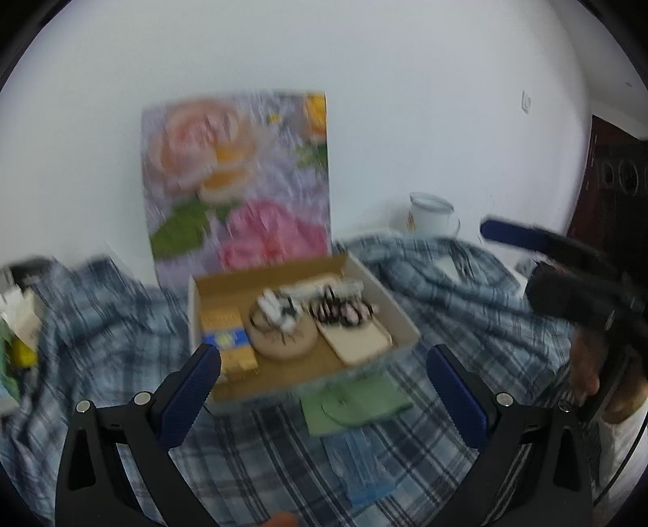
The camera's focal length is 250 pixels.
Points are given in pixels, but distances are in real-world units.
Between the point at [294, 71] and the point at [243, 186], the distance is 238 millimetres.
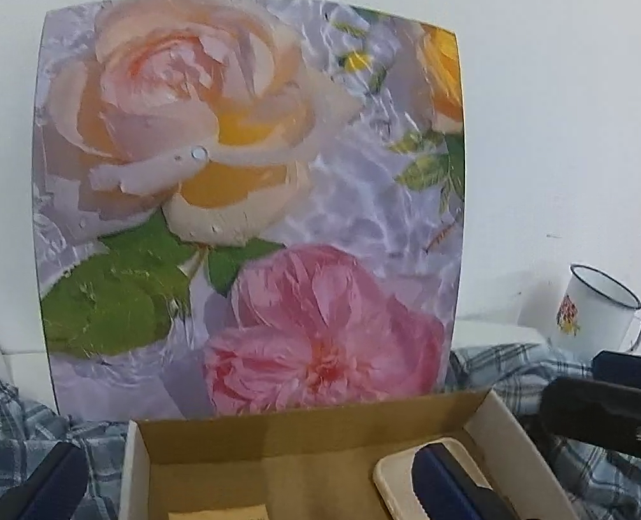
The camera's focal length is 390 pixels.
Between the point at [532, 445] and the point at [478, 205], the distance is 259 millimetres.
